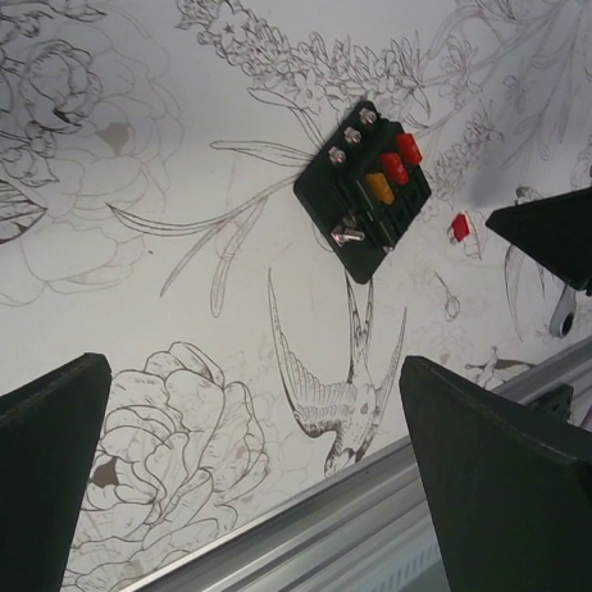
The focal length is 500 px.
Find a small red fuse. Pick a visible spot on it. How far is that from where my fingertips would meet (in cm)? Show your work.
Where the fingertips would meet: at (238, 364), depth ≈ 15.0 cm
Small red fuse: at (391, 162), depth ≈ 26.6 cm
Forward = object depth - fingertip depth = 26.6 - 15.0 = 11.6 cm
Right of the fingertips ≈ 7.6 cm
Down from the fingertips ≈ -9.3 cm
Distance = sqrt(forward^2 + right^2 + down^2) = sqrt(11.6^2 + 7.6^2 + (-9.3)^2) = 16.7 cm
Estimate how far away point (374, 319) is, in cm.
33.6
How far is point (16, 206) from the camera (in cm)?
18.7
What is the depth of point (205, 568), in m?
0.300
